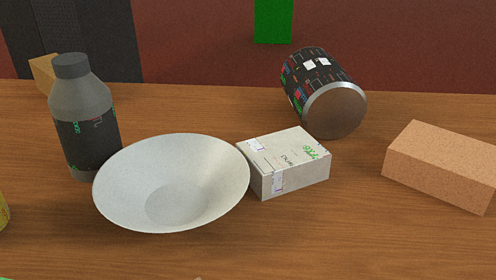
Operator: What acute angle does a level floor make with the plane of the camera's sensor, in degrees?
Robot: Roughly 56°.
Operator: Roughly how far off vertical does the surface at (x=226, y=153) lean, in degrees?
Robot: Roughly 48°.
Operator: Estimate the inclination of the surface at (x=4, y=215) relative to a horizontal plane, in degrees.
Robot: Roughly 90°.
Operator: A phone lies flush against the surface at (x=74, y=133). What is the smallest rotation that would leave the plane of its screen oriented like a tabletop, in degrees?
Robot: Roughly 90°.
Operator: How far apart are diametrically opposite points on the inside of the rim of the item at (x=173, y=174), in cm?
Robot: Roughly 13.1cm.
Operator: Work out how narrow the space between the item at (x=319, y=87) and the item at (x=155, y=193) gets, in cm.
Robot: Roughly 9.3cm.
